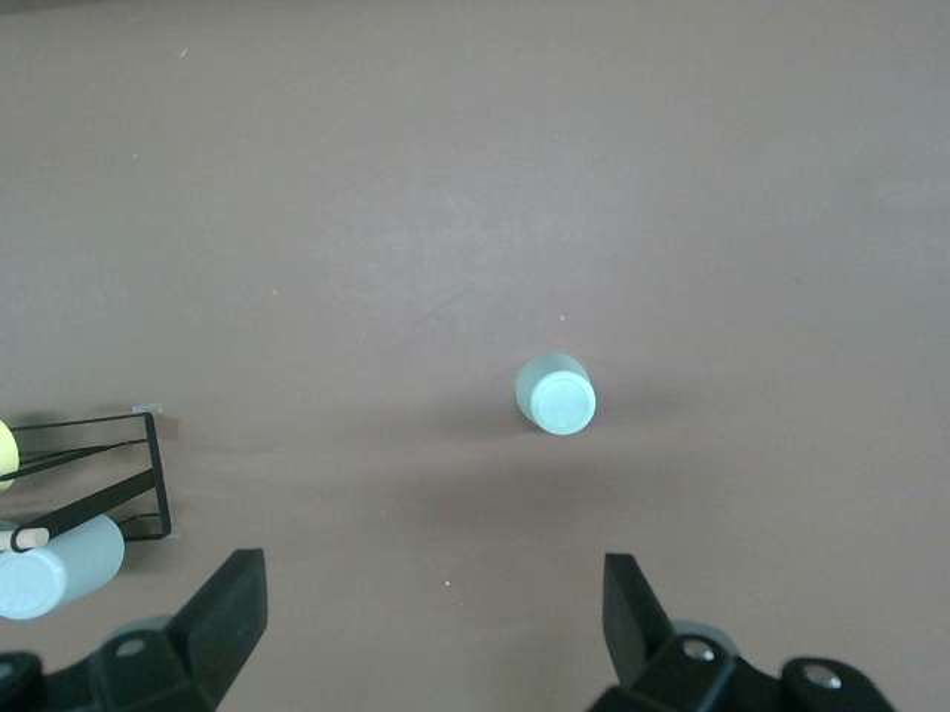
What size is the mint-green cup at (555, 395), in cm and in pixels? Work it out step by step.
Actual size ≈ 6.5 cm
Endpoints: (530, 420), (583, 368)
Apparent size = √((583 - 530)² + (420 - 368)²) = 74 px
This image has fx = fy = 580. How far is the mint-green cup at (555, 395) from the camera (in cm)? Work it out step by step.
Distance from the camera = focal length × actual size / apparent size = 580 × 6.5 / 74 = 50.9 cm
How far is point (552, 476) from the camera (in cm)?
58.4
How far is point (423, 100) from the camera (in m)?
0.56
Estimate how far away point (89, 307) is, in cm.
57.8
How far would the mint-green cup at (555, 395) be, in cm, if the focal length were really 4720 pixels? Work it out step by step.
Distance from the camera = focal length × actual size / apparent size = 4720 × 6.5 / 74 = 414.6 cm
